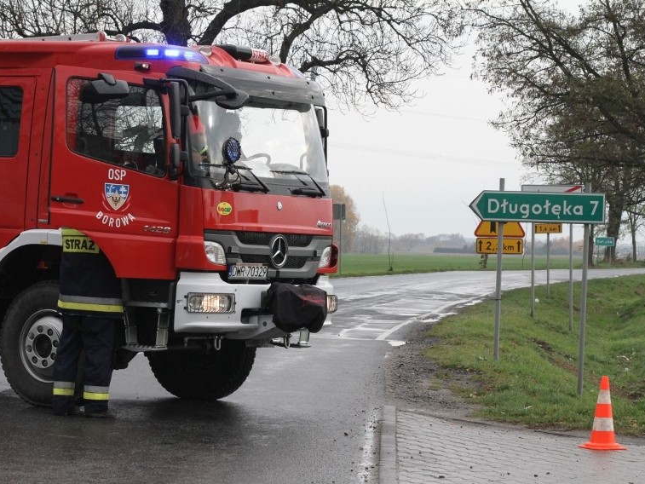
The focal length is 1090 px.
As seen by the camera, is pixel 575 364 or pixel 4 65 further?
pixel 575 364

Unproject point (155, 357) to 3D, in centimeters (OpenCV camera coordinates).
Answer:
(-160, 111, 1046)

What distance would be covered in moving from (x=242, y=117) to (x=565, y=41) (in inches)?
846

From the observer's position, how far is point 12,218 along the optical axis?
9210 millimetres

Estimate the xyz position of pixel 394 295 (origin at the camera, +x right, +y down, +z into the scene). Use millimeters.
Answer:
(2100, 1544, 31601)

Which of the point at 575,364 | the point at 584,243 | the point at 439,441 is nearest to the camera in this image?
the point at 439,441

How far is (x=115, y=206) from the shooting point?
8.85 metres

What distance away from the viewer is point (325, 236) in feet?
32.5

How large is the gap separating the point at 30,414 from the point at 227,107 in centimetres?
299

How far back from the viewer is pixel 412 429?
905 cm

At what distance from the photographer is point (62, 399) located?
8.79 metres

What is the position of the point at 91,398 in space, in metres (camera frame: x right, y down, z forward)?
(-1.87, 1.26, 8.80)

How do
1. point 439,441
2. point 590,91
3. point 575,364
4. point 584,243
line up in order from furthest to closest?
1. point 590,91
2. point 575,364
3. point 584,243
4. point 439,441

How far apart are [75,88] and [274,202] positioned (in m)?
1.91

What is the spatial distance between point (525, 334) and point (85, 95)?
1304 cm

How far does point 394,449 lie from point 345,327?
476 inches

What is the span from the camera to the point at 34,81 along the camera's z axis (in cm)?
923

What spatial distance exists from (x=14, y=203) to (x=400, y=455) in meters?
3.91

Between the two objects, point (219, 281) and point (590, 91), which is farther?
point (590, 91)

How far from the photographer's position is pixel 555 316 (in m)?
27.8

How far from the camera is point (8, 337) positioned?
9311 millimetres

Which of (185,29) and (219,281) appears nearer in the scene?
(219,281)

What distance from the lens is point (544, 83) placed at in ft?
96.4
